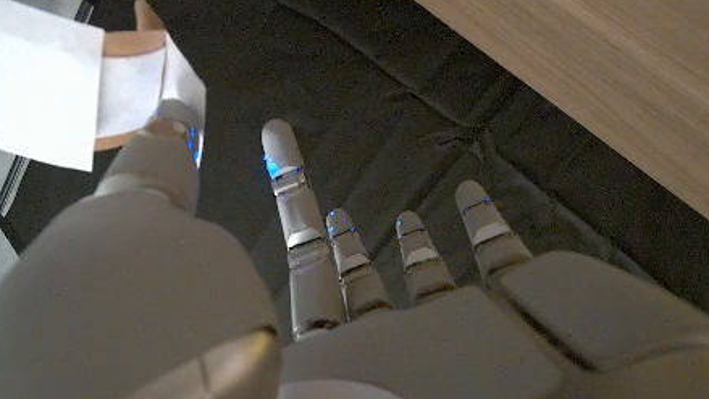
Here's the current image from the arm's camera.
[INFO] depth of the spot at pixel (x=65, y=49) (centimeters): 9.7
[INFO] the spot at pixel (x=675, y=277) distance from lens (centimeters): 46.4
[INFO] farther item, the spot at pixel (x=459, y=0) vs the spot at pixel (x=401, y=8): spot at pixel (x=401, y=8)
[INFO] camera range to the spot at pixel (x=336, y=141) (centimeters): 57.7
[INFO] measured depth of the spot at pixel (x=331, y=41) (centimeters): 59.3
